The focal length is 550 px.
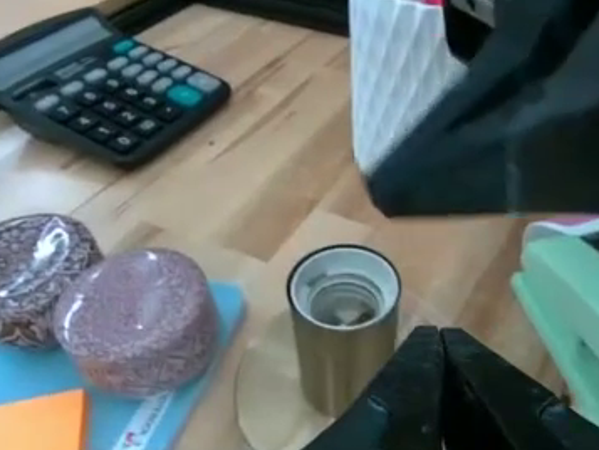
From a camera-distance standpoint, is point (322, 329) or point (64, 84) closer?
point (322, 329)

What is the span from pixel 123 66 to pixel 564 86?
37.0cm

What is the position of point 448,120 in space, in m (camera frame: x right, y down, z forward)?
(0.039, -0.027, 0.141)

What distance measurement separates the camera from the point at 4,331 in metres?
0.245

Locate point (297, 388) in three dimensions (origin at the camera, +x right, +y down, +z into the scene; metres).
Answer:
(0.000, 0.074, 0.244)

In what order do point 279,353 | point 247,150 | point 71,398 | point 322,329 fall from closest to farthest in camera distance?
point 322,329
point 71,398
point 279,353
point 247,150

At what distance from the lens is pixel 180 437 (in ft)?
0.755

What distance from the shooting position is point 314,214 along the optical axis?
1.095ft

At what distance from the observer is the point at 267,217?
33.4 cm

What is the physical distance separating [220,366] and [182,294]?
46mm

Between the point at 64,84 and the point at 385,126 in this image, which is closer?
the point at 385,126

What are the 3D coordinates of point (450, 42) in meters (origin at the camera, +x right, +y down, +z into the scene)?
(0.063, -0.076, 0.224)

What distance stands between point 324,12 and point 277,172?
22.8 cm

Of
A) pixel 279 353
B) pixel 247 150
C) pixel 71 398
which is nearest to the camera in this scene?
pixel 71 398

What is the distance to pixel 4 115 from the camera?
1.451 ft

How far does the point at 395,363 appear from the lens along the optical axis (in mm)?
83

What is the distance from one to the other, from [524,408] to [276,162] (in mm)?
321

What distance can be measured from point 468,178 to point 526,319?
154 millimetres

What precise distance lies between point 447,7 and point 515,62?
85 millimetres

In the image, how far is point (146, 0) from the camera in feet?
1.833

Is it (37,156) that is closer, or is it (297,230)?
(297,230)

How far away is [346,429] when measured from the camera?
0.208 feet

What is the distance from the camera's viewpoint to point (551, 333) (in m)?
0.242
